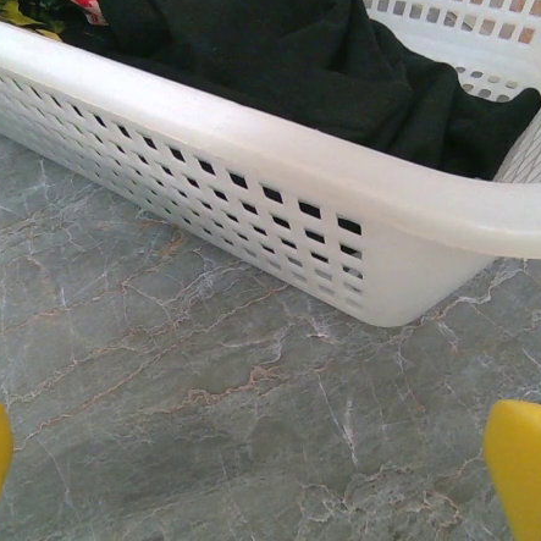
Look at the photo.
(1) What's the lateral misalignment of the black cloth seen at (271, 33) relative to the jaws in millimeters?
Solution: right by 11 mm
(2) Find the depth of the black cloth seen at (271, 33). (Unit: millimeters)
Solution: approx. 204 mm
(3) camera view, up or down, to get the fingers pointed at the black cloth seen at (271, 33)
Solution: up
